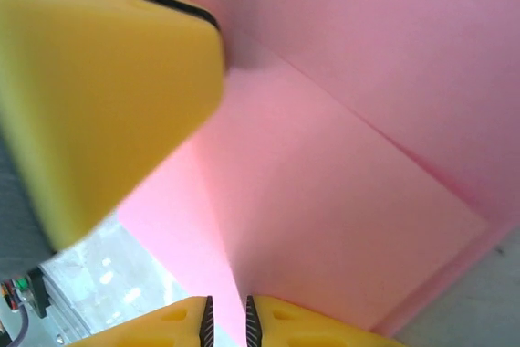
1. which way to nudge the arm for the paper at <346, 168>, left or right
Right
2. quick one: wrist camera frame, up or down for the fingers to point at the paper at <346, 168>
Up
3. What distance separates the paper at <346, 168> from the camera?
2.6 inches
